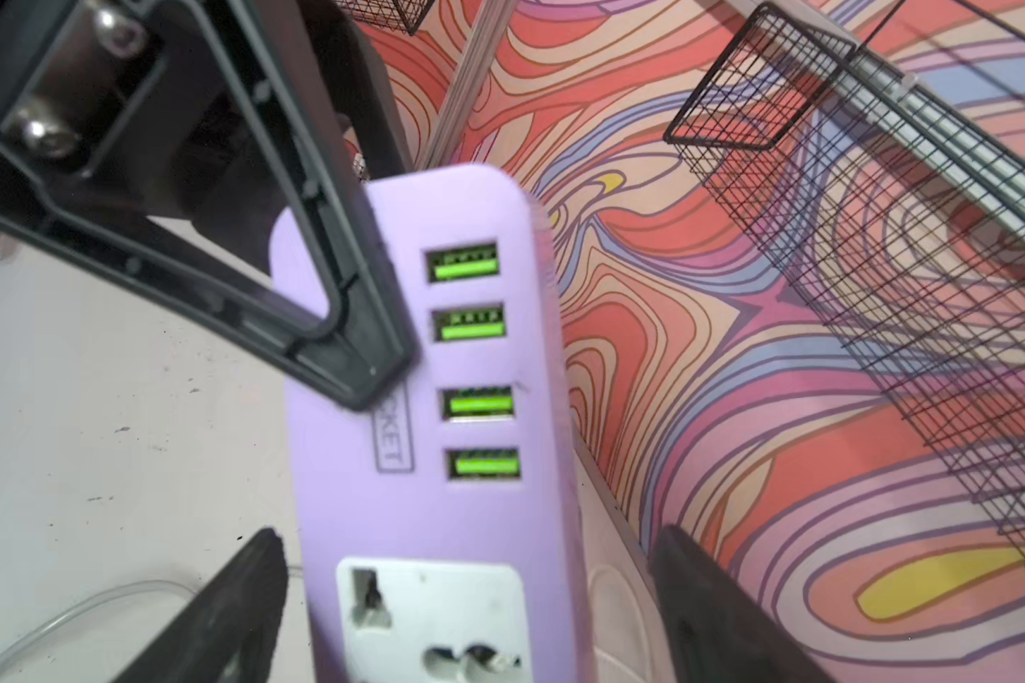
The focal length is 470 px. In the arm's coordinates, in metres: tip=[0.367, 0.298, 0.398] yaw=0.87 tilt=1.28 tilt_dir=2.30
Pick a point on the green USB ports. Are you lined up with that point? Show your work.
Green USB ports: at (472, 403)
Where the gripper would land, going straight down: (466, 554)
Offset right in the image ≈ -0.012 m
Offset up in the image ≈ 0.013 m
Image right, in the arm's axes = (cos(yaw), sin(yaw)) = (cos(0.87), sin(0.87)) = (0.645, 0.764)
Image up, in the arm's axes = (-sin(yaw), cos(yaw)) = (-0.764, 0.645)
Move = offset right · image right + offset up · image up = -0.012 · (0.645, 0.764) + 0.013 · (-0.764, 0.645) = (-0.018, -0.001) m
New position = tip + move = (0.367, 0.298) + (-0.018, -0.001) = (0.349, 0.297) m
Length of the move = √((-0.018)² + (-0.001)²) = 0.018 m
Lined up (within 0.02 m)? 0.018 < 0.02, so yes
